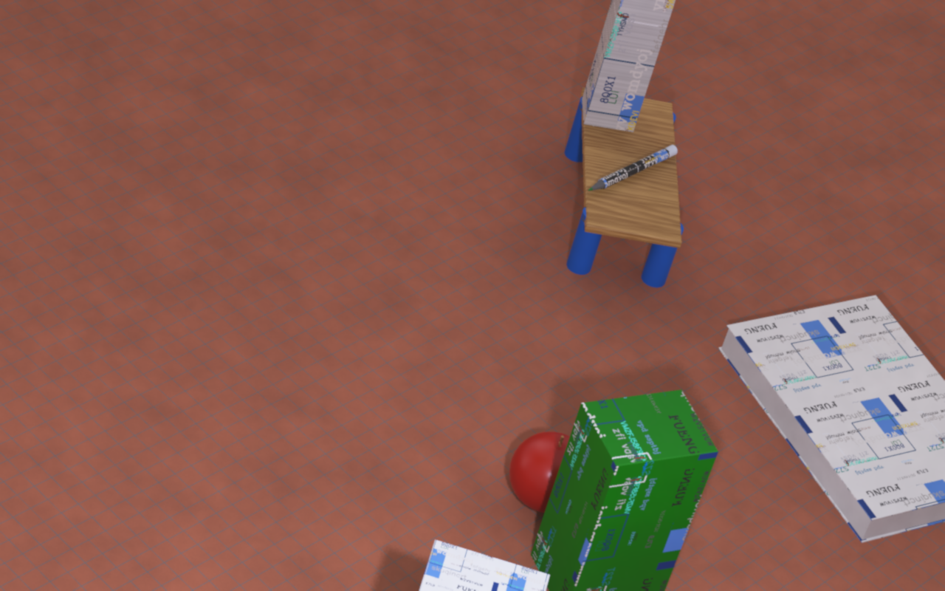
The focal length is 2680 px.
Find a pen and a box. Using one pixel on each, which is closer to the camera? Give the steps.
Pen: at (635, 168), depth ≈ 230.1 cm
Box: at (624, 494), depth ≈ 191.3 cm
Depths: 191.3 < 230.1
Closer to the camera: box
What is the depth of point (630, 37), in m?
2.282
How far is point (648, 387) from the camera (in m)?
2.202
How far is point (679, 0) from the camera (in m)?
2.631
